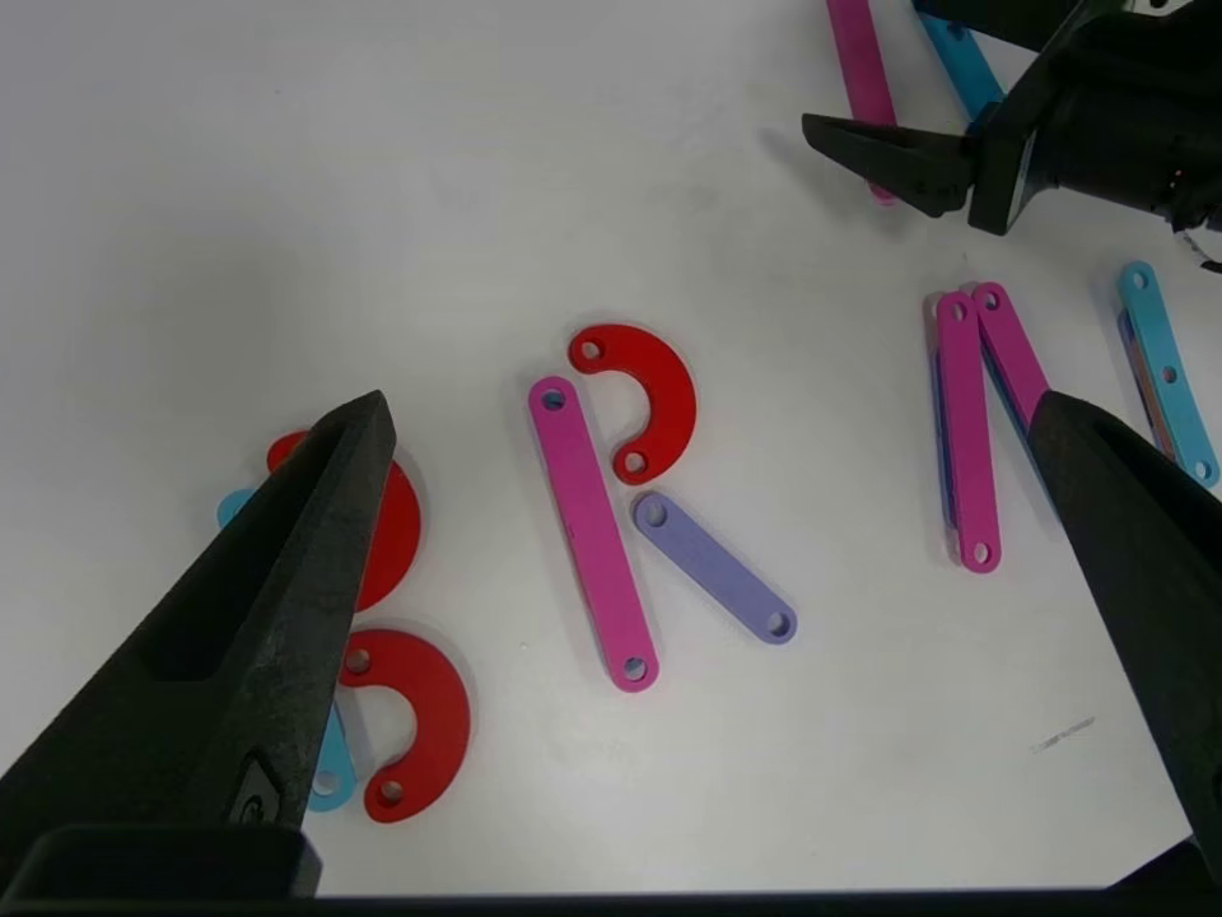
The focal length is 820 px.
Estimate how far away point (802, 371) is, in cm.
37.2
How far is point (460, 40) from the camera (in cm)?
35.2
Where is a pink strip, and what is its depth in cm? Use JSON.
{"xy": [556, 409], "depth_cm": 33.9}
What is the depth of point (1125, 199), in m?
0.311
